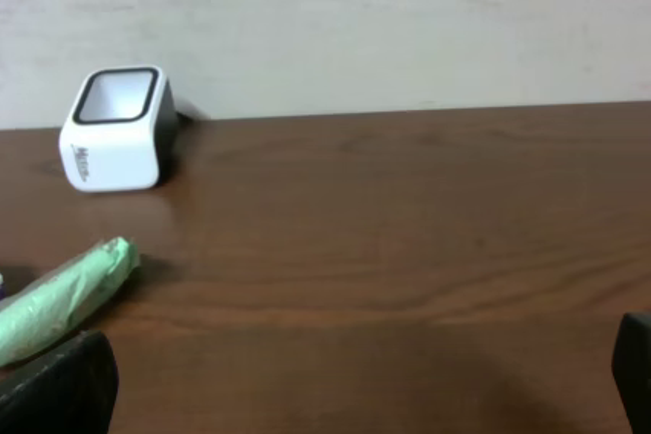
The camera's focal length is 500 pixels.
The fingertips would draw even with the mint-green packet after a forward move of 16 centimeters.
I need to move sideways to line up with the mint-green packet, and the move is 19 centimeters to the left.
